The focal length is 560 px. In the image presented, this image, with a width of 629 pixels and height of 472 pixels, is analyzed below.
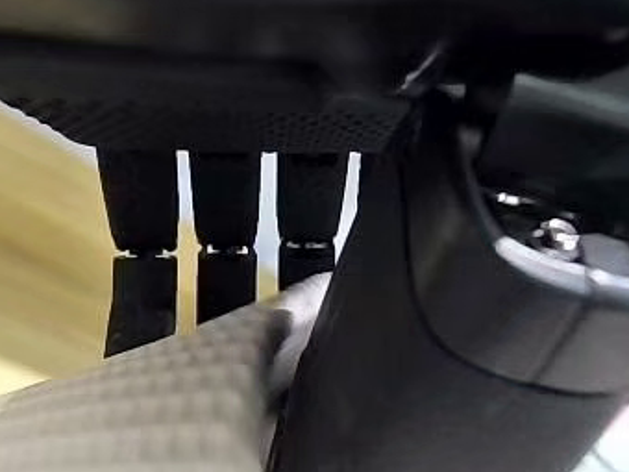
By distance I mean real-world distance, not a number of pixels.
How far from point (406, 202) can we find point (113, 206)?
0.10 metres

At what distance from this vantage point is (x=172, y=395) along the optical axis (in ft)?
0.27

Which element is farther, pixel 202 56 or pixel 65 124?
pixel 65 124

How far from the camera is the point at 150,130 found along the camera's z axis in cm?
9.0

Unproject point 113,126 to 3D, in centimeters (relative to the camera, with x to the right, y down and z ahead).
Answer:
(-3.2, -1.7, 8.7)

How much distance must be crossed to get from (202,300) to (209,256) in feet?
0.04

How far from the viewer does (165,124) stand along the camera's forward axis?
0.292 feet

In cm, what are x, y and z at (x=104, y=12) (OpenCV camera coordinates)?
(-2.0, -2.1, 5.3)

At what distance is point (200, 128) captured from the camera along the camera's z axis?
0.09m

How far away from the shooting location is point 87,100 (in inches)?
3.00

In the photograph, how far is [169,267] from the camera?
150mm

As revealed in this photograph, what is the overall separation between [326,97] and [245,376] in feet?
0.14

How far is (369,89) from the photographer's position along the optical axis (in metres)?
0.06

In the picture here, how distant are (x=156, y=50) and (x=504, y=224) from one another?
0.129 ft

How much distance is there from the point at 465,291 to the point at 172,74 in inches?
1.53

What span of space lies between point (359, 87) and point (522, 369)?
3.4 cm

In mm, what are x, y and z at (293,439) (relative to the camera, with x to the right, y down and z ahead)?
(-3, 27, 75)

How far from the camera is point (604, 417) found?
62mm

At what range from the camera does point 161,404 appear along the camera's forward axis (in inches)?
3.27

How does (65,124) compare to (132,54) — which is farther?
(65,124)
